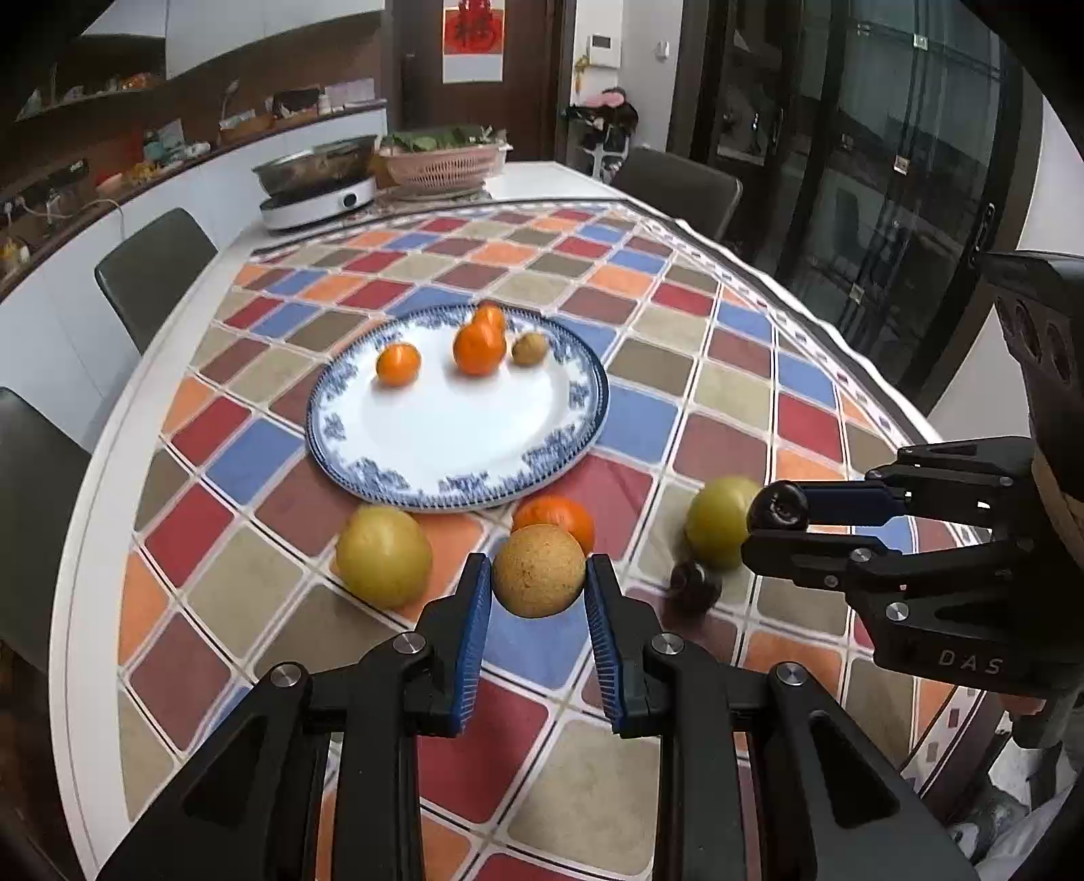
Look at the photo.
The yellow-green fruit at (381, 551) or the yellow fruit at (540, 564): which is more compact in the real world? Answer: the yellow fruit
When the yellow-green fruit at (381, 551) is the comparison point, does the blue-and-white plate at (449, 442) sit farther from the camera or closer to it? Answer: farther
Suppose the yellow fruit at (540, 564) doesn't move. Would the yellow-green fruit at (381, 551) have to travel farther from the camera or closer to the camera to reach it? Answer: closer
